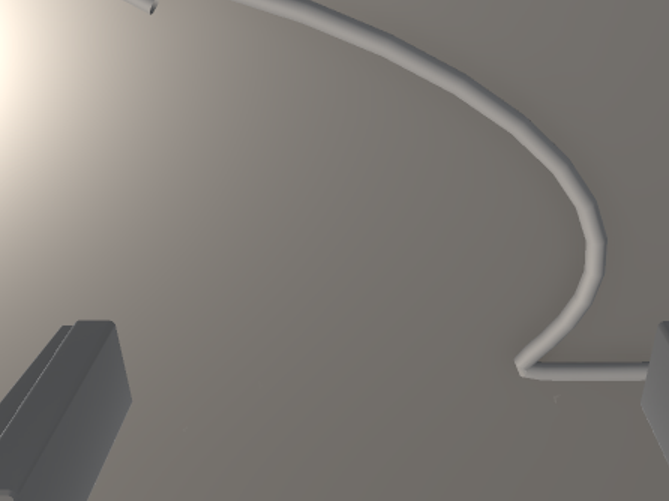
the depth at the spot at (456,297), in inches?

9 inches.

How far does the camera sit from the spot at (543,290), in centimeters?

23 centimeters.

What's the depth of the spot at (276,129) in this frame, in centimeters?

21 centimeters.

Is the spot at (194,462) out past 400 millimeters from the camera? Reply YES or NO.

NO.

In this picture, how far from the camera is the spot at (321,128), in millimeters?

204 millimeters.

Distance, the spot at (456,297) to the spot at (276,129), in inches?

3 inches.

